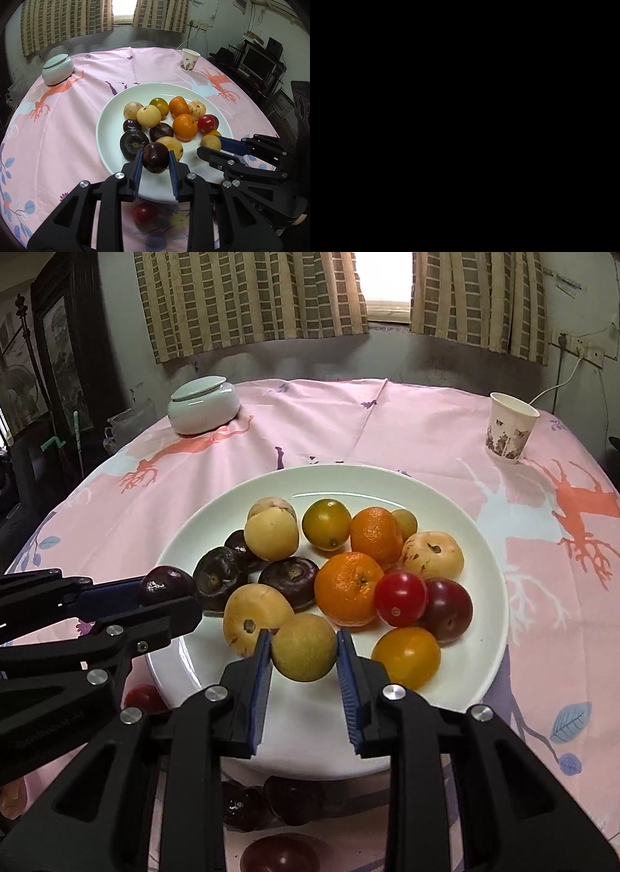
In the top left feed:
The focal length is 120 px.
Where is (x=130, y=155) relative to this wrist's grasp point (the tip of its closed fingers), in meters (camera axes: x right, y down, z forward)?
(-0.036, 0.012, 0.035)

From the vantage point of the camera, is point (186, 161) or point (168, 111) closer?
point (186, 161)

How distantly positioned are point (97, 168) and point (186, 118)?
6.66 inches

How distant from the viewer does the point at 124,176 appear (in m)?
0.076

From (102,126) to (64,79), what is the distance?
0.317 meters

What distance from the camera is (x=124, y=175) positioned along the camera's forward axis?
0.255ft

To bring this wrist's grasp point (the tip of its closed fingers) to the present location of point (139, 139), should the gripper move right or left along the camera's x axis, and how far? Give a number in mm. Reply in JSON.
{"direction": "left", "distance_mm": 23}

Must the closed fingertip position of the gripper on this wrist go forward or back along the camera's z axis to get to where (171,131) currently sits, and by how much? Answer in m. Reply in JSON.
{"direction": "forward", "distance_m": 0.071}

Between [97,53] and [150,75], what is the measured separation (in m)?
0.339

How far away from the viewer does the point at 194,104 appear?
241mm

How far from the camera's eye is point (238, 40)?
3.053 ft

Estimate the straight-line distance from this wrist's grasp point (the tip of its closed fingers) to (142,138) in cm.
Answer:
5.0

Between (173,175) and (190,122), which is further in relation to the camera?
(190,122)

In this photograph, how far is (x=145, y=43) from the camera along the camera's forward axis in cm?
92.2

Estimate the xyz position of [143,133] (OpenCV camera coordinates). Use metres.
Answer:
(-0.017, 0.016, 0.179)

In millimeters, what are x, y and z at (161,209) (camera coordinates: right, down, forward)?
(10, 125, 139)

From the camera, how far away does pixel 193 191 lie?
6.3cm

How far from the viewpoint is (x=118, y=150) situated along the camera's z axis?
184 mm

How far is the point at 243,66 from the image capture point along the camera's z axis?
43.23 inches

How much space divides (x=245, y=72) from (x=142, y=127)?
1.236 m

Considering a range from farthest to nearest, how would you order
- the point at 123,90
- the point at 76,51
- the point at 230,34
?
the point at 230,34 > the point at 76,51 > the point at 123,90

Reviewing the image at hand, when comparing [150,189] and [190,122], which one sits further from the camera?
[190,122]

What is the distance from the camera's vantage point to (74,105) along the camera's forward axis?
24.5cm

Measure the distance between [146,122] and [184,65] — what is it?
0.338 m

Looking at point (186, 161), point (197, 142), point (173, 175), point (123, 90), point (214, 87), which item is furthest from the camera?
point (214, 87)

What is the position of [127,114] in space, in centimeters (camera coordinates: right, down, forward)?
(-5.0, -1.6, 21.0)

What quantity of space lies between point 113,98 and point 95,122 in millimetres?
59
